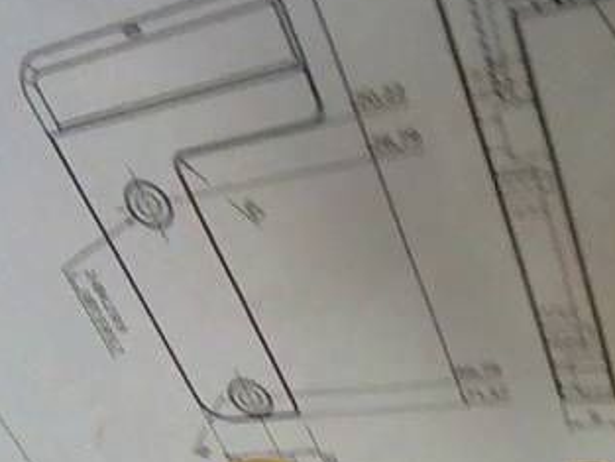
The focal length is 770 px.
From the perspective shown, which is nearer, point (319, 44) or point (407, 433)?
point (319, 44)

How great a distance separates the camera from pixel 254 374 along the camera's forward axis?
0.124m

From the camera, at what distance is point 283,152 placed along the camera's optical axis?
0.326ft

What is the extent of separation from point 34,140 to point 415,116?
2.25 inches

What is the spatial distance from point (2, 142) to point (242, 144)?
39 mm

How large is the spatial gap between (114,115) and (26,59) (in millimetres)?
14

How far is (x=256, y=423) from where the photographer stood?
5.11 inches

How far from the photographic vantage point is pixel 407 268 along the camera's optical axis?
0.101 meters

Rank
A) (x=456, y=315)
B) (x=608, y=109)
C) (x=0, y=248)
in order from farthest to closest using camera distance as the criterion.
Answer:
(x=0, y=248)
(x=456, y=315)
(x=608, y=109)

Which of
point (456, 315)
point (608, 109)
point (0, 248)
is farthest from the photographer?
point (0, 248)

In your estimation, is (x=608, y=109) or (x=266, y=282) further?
(x=266, y=282)

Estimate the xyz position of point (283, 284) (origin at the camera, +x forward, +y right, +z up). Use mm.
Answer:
(111, -3, -7)

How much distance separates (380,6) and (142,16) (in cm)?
3.1

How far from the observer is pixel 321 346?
115 millimetres

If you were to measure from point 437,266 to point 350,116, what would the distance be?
23 mm

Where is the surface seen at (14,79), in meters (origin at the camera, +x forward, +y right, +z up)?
(0.111, -0.039, 0.021)

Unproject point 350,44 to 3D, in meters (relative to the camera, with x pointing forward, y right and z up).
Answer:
(0.088, 0.005, 0.021)

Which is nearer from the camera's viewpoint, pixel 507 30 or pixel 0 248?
pixel 507 30

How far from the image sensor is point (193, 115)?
10.2cm

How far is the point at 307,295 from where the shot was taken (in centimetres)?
11.0

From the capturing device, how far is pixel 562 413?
10.4 centimetres

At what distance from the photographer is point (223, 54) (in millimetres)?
96
